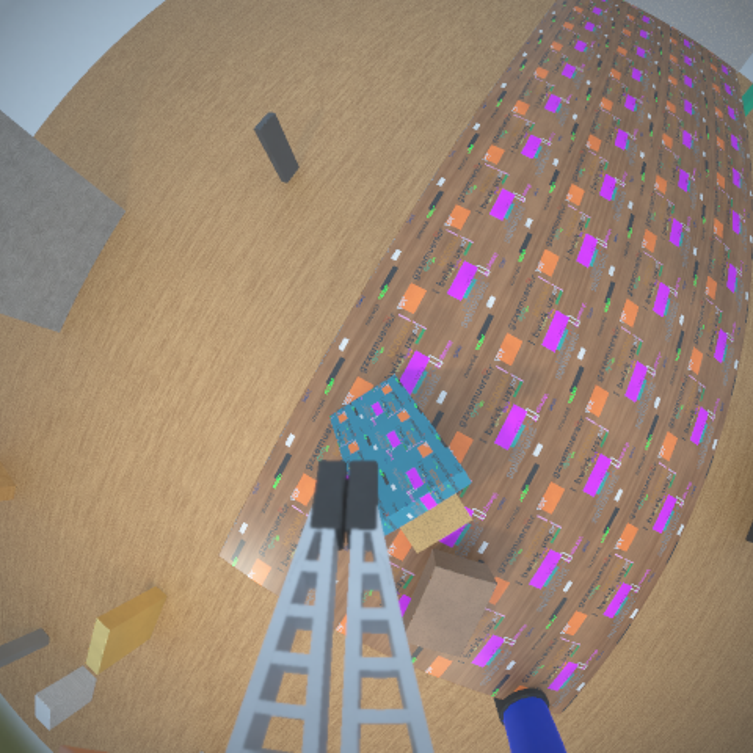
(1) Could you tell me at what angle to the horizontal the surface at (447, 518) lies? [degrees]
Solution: 0
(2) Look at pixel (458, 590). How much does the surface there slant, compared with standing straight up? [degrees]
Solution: 90
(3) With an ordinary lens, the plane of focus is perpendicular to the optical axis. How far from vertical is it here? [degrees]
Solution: 81
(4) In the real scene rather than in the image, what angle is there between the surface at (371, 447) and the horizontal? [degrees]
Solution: 51
